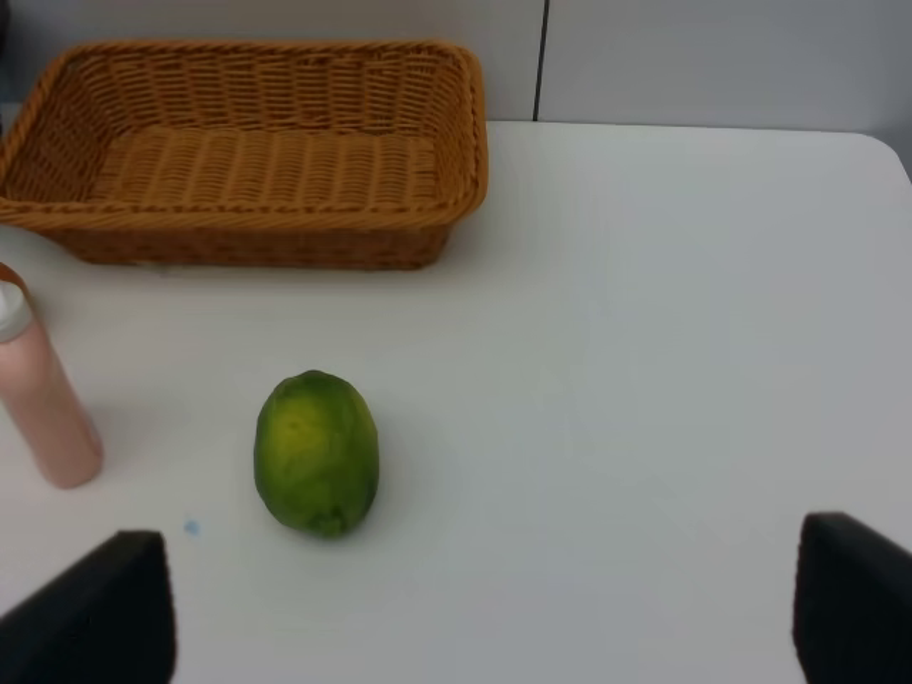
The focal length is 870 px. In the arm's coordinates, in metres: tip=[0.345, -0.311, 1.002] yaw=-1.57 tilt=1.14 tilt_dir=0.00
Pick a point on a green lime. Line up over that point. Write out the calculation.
Green lime: pixel (317, 452)
Going straight down, the gripper lands: below the image
Offset right in the image ~ -0.056 m
Offset up in the image ~ 0.167 m
Image right, in the arm's axes = (cos(yaw), sin(yaw)) = (cos(-1.57), sin(-1.57)) = (0.001, -1.000)
Image up, in the arm's axes = (-sin(yaw), cos(yaw)) = (1.000, 0.001)
Move = offset right * image right + offset up * image up = -0.056 * (0.001, -1.000) + 0.167 * (1.000, 0.001) = (0.167, 0.056) m
Target = tip + move = (0.345, -0.311) + (0.167, 0.056) = (0.512, -0.255) m
Length of the move = sqrt(0.167**2 + 0.056**2) = 0.176 m
Lined up already (within 0.02 m)? 0.176 >= 0.02, so no
